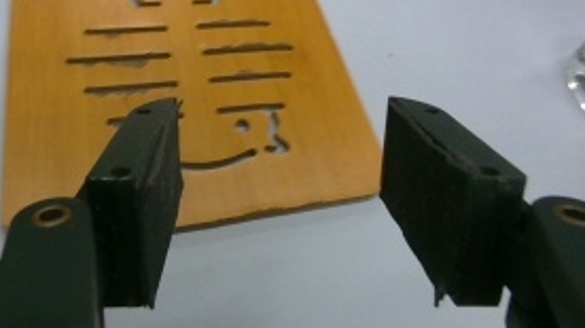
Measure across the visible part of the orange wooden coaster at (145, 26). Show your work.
True size ≈ 14.0 cm
Edges: (9, 87), (352, 87)
Size in pixels = 352 − 9 = 343 px
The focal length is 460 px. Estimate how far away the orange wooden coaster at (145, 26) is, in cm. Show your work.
Distance = focal length × true size / size in pixels = 460 × 14.0 / 343 = 18.8 cm
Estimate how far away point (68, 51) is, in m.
0.188
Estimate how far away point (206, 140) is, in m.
0.175
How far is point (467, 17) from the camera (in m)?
0.252
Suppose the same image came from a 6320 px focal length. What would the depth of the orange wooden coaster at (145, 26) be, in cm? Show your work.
Distance = focal length × true size / size in pixels = 6320 × 14.0 / 343 = 258.0 cm
